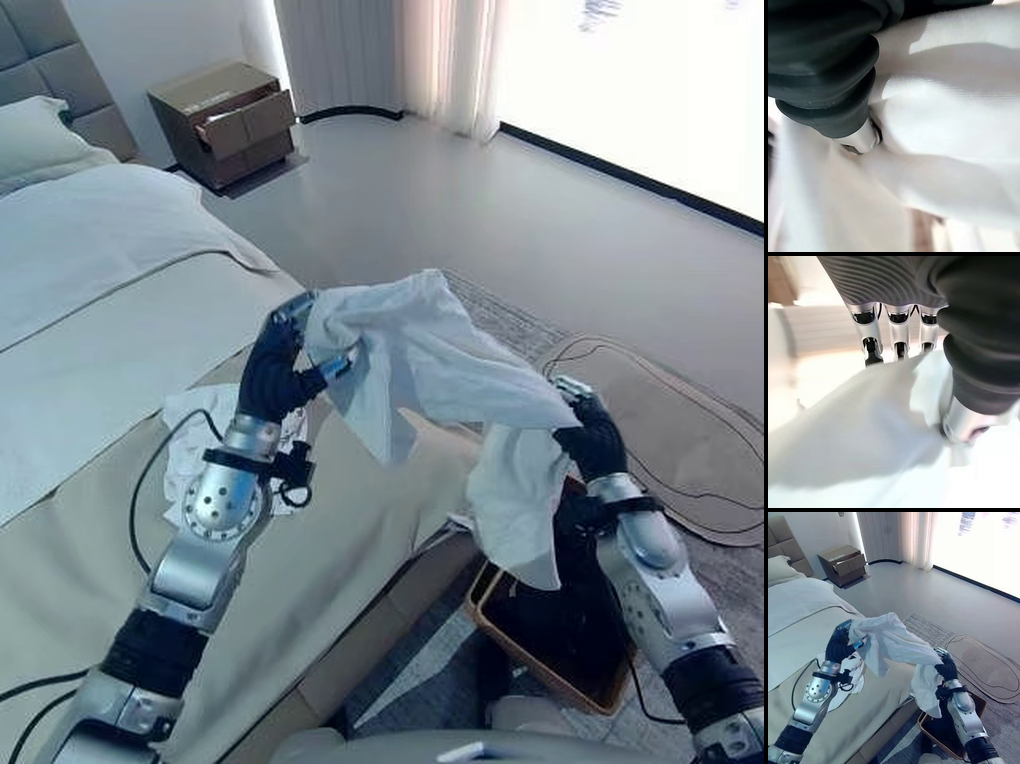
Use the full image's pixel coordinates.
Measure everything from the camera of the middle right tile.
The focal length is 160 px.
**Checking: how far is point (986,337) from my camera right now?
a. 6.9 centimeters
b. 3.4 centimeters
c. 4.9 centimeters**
a.

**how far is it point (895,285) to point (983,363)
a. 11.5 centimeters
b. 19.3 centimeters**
a.

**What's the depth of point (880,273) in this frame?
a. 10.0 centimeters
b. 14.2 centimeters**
b.

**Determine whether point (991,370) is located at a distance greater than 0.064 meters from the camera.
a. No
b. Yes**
b.

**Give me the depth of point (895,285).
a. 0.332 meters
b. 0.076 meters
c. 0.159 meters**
c.

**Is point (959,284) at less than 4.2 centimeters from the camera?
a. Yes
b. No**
b.

